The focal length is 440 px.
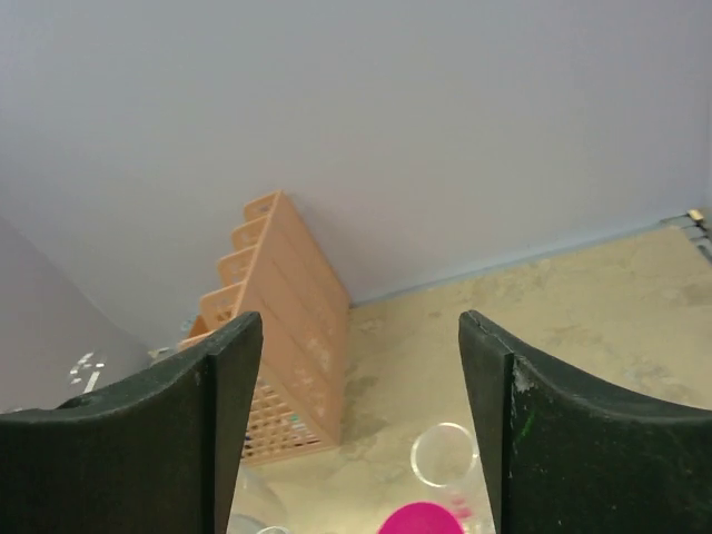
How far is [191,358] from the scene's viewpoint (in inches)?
3.93

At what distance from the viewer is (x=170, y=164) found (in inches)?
28.97

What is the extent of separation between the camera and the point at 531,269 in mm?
743

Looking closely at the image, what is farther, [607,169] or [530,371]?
[607,169]

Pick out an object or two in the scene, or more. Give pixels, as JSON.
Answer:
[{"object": "pink wine glass", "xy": [421, 520]}]

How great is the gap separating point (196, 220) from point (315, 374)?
0.38 m

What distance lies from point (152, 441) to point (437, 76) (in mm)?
627

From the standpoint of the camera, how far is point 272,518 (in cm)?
59.4

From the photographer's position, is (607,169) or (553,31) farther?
(607,169)

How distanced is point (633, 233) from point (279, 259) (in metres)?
0.57

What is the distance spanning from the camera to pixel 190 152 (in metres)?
0.72

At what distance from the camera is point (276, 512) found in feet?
1.96

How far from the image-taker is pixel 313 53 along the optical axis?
60.3 centimetres

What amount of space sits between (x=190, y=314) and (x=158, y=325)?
0.340 feet

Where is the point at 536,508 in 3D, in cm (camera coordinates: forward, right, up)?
(8.5, 3.4, -4.7)

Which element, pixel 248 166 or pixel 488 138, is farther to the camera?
pixel 248 166

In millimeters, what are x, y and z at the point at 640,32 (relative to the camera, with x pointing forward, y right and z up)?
(546, 350, 304)

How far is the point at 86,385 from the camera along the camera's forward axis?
91.7 centimetres
